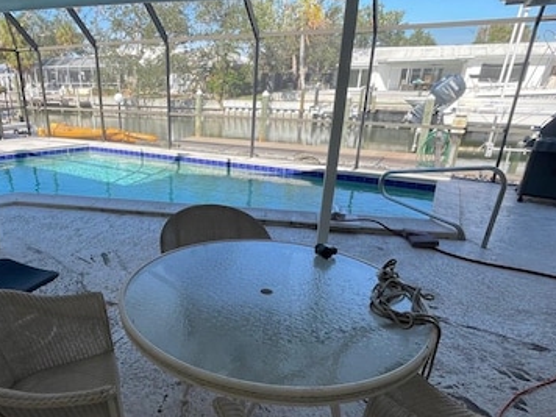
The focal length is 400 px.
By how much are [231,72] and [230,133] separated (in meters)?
1.31

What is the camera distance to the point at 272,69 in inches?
355

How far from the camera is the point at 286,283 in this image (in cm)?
164

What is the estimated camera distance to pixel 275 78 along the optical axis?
9109 mm

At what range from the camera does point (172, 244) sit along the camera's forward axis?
2088 mm

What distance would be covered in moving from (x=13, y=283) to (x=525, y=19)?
24.2 ft

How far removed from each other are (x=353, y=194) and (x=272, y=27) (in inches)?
191

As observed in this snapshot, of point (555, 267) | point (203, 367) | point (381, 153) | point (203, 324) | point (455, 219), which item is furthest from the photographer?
point (381, 153)

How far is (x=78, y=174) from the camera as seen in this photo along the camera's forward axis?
751 centimetres

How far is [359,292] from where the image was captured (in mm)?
1639

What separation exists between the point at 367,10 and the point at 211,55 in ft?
10.5

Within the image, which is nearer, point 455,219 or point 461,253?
point 461,253

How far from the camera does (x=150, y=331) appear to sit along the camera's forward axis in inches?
47.7

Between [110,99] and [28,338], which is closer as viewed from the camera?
[28,338]

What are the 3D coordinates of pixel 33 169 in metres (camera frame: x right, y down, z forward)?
(-5.04, -0.82, 7.46)

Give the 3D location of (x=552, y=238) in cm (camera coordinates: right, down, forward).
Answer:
(246, 32, 441)

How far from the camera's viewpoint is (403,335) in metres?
1.39

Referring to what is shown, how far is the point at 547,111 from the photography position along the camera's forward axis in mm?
7740

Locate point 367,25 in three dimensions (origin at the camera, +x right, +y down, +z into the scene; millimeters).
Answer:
(1315, -2913, 7250)

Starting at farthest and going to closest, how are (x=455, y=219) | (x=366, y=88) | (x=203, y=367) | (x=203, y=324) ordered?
(x=366, y=88) → (x=455, y=219) → (x=203, y=324) → (x=203, y=367)

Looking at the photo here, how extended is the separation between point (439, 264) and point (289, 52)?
20.9 feet

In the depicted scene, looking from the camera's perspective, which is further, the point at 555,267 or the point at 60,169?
the point at 60,169

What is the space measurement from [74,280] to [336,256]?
6.09 feet
